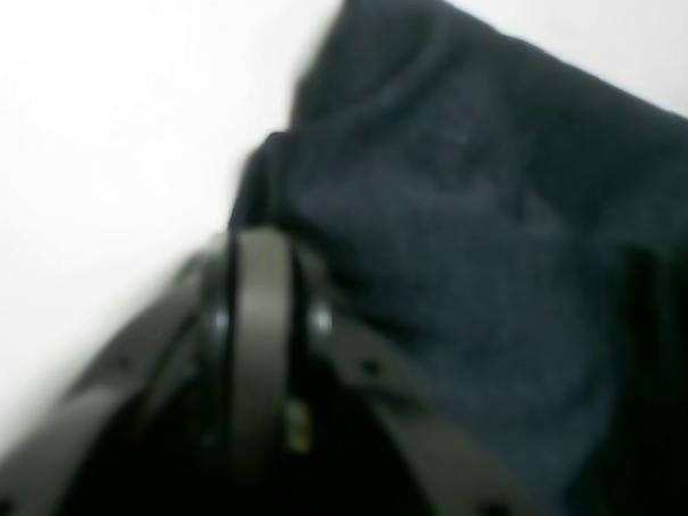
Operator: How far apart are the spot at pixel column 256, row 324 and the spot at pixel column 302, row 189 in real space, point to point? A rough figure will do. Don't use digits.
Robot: four centimetres
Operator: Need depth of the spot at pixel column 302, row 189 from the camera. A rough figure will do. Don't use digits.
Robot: thirteen centimetres
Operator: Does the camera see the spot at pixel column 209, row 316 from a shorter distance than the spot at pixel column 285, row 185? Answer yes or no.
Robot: yes
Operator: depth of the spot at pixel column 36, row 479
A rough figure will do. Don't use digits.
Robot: six centimetres
